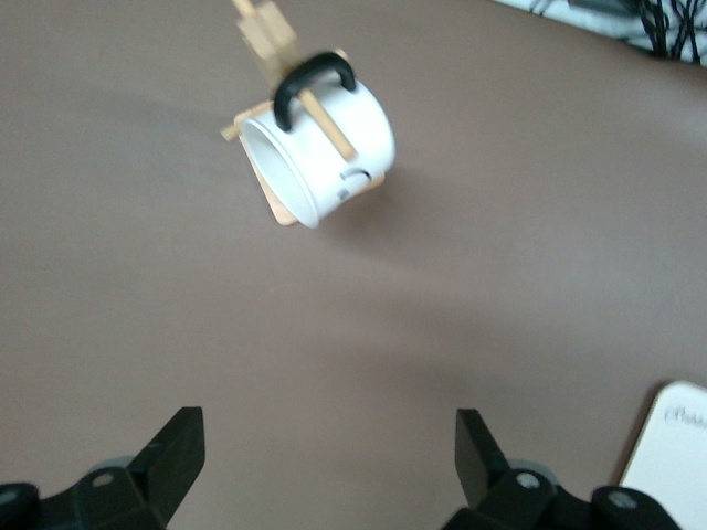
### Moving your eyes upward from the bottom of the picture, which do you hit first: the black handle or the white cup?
the white cup

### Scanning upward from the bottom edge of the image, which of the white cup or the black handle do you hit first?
the white cup

